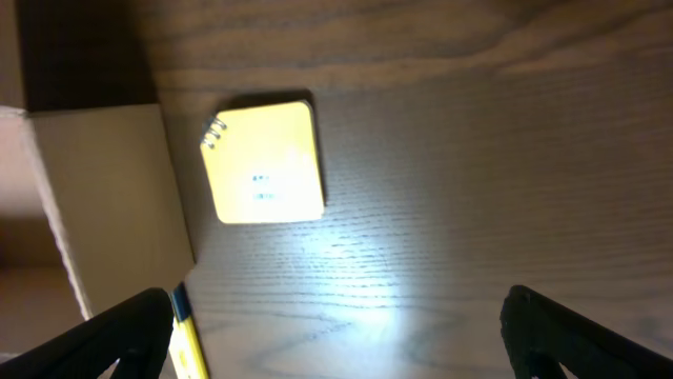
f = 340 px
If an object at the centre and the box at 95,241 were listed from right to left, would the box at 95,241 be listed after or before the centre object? after
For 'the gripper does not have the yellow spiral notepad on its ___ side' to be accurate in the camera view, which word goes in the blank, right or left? right
